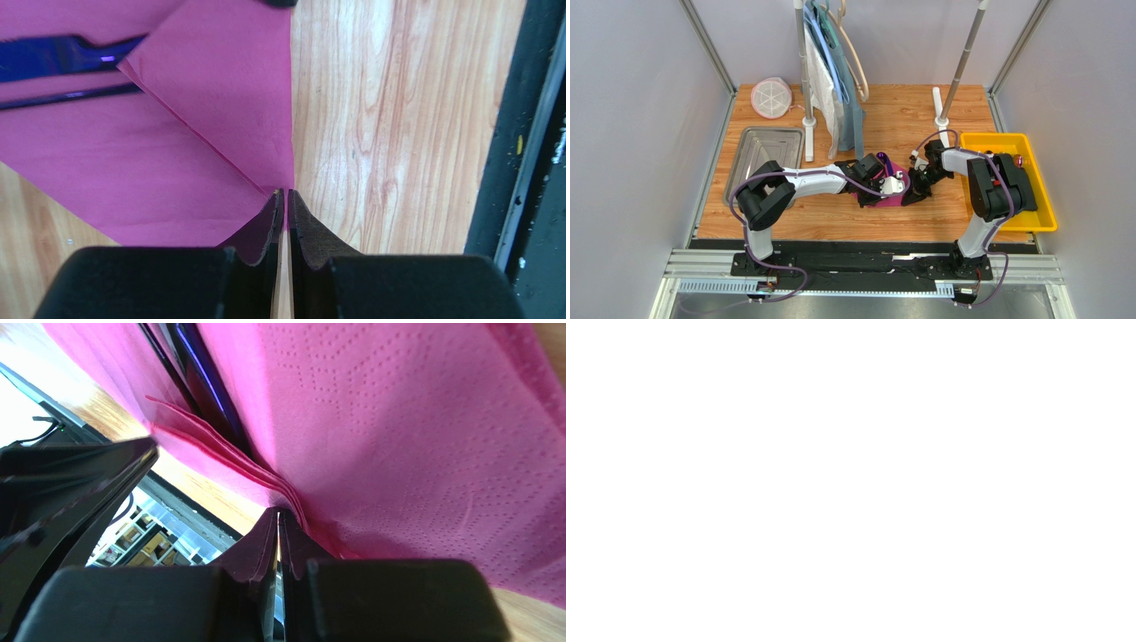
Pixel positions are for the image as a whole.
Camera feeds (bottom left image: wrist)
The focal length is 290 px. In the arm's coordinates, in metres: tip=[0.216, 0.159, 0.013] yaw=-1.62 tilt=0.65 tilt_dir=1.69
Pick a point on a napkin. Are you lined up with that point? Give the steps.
Napkin: pixel (411, 442)
Spot straight below the gripper: (283, 508)
Offset right in the picture ≈ 0.041 m
Offset up in the picture ≈ 0.082 m
Picture right, in the arm's axes = (cos(yaw), sin(yaw)) = (cos(-1.62), sin(-1.62)) = (-0.049, -0.999)
Picture up, in the arm's axes = (-sin(yaw), cos(yaw)) = (0.999, -0.049)
Move = offset right × picture right + offset up × picture up = 0.041 × (-0.049, -0.999) + 0.082 × (0.999, -0.049) = (0.080, -0.045) m
New position = tip + move = (0.216, 0.159) + (0.080, -0.045) = (0.296, 0.114) m
Distance to move = √(0.080² + (-0.045)²) = 0.092 m
Lined up (within 0.02 m)? 0.092 ≥ 0.02, so no
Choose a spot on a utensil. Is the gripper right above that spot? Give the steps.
Utensil: pixel (206, 386)
Spot straight below the gripper: (283, 508)
Offset right in the picture ≈ -0.032 m
Offset up in the picture ≈ 0.066 m
Picture right, in the arm's axes = (cos(yaw), sin(yaw)) = (cos(-1.62), sin(-1.62)) = (-0.049, -0.999)
Picture up, in the arm's axes = (-sin(yaw), cos(yaw)) = (0.999, -0.049)
Move = offset right × picture right + offset up × picture up = -0.032 × (-0.049, -0.999) + 0.066 × (0.999, -0.049) = (0.068, 0.029) m
New position = tip + move = (0.216, 0.159) + (0.068, 0.029) = (0.284, 0.188) m
Distance to move = √(0.068² + 0.029²) = 0.074 m
Lined up (within 0.02 m)? 0.074 ≥ 0.02, so no
